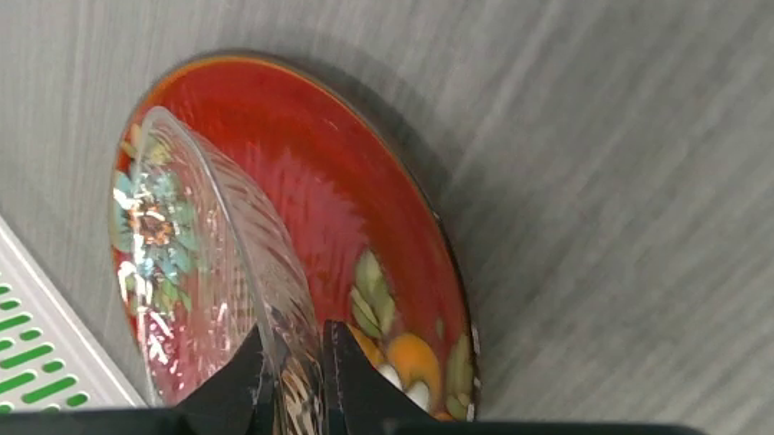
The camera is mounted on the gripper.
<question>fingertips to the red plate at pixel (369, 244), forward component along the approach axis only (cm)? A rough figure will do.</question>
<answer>2</answer>
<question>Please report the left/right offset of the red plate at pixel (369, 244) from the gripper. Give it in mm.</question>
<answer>17 to the right</answer>
